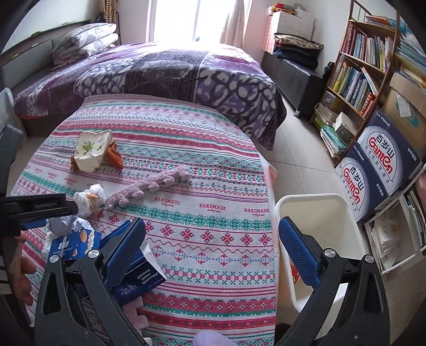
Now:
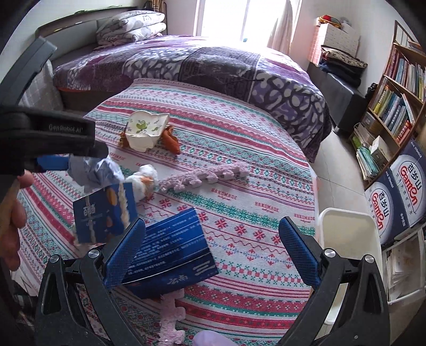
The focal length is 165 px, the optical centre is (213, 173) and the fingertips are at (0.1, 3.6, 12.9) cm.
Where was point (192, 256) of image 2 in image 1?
[132, 266]
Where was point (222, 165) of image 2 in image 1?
[163, 172]
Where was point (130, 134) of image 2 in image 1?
[77, 157]
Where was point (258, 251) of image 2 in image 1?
[209, 253]
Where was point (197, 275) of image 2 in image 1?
[144, 283]
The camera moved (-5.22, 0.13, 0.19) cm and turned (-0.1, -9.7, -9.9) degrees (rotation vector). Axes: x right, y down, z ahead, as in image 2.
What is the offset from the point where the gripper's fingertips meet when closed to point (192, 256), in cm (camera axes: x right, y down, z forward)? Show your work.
Match in image 1: (132, 266)
Lens distortion: too large to triangulate
Depth by eye ≈ 14.1 cm
Right of the camera ≈ -1.9 cm
Down from the camera ≈ 7.8 cm
Offset = (right, down, depth) - fingertips = (-1.9, 7.8, 14.1) - (0.1, 3.6, 12.9) = (-2.0, 4.2, 1.2) cm
Would closing now pinch that exact spot? no
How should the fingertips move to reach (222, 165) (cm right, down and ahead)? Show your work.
Match in image 1: (163, 172)
Lens distortion: too large to triangulate
Depth by eye ≈ 27.4 cm
Right of the camera ≈ 1.7 cm
Down from the camera ≈ -1.3 cm
Offset = (right, down, depth) - fingertips = (1.7, -1.3, 27.4) - (0.1, 3.6, 12.9) = (1.6, -4.9, 14.5) cm
Would closing now pinch that exact spot? no
